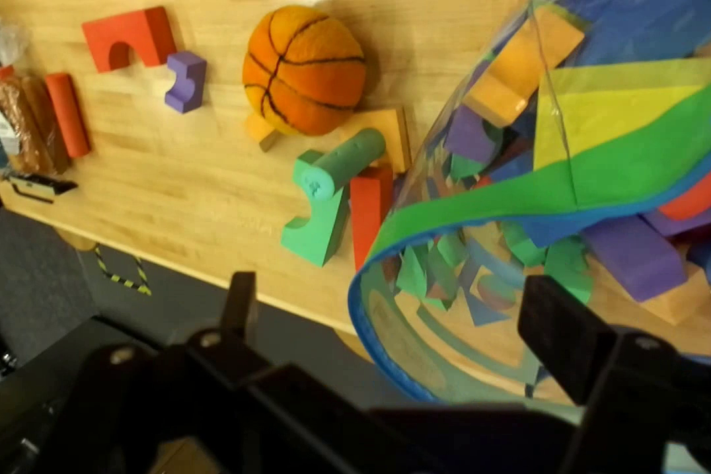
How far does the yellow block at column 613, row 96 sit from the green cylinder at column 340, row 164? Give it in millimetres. ~239 mm.
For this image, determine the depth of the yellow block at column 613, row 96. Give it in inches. ~12 in.
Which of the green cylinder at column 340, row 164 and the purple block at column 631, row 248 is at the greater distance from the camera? The green cylinder.
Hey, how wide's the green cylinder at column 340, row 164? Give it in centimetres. ~3 cm.
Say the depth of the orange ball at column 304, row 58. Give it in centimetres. ~48 cm.
